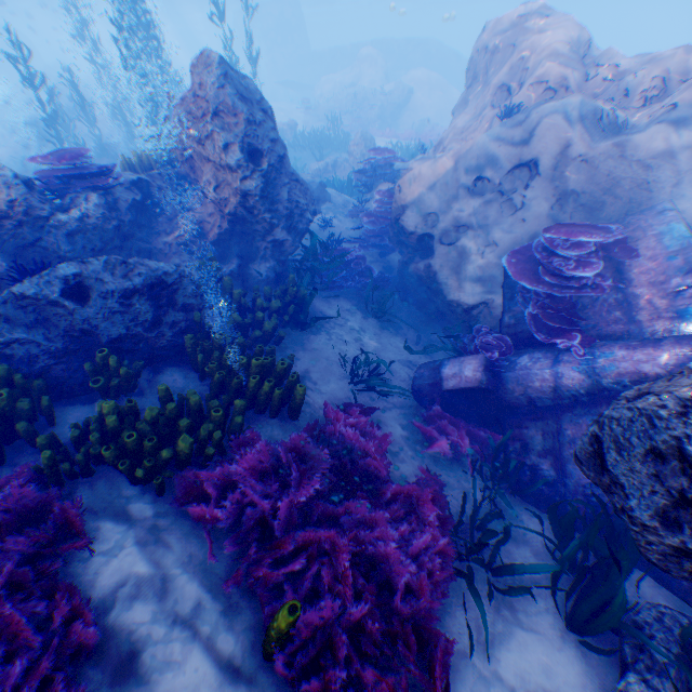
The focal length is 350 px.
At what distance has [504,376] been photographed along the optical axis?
5570 millimetres

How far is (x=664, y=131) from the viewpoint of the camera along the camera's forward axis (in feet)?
19.1

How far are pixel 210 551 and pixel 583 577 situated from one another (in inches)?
142

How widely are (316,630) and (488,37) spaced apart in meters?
15.5

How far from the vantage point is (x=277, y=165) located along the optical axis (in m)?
7.45

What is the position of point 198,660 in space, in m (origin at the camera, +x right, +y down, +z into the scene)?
(-1.10, 2.33, 2.57)

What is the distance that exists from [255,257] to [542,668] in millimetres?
8053

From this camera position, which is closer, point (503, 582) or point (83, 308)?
point (503, 582)

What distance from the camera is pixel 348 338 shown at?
7531 mm

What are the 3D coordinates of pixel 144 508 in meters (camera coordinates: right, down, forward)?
(-2.09, 1.69, 3.58)

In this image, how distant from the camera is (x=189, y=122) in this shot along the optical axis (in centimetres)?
679

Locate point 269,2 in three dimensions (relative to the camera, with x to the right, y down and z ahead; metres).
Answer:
(-8.81, -39.66, 39.97)

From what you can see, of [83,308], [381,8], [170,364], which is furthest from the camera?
[381,8]

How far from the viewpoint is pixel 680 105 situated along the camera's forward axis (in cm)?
585

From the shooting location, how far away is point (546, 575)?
411 centimetres

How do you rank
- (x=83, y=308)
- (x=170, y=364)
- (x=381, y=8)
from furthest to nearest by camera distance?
(x=381, y=8) → (x=170, y=364) → (x=83, y=308)

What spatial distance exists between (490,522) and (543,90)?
1020 cm

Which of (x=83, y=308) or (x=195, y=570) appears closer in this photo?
(x=195, y=570)

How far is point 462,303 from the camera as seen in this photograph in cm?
705

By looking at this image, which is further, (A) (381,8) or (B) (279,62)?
(A) (381,8)

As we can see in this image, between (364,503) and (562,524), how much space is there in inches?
89.9

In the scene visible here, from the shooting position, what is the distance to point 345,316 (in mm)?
8172

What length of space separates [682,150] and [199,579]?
8.96 metres
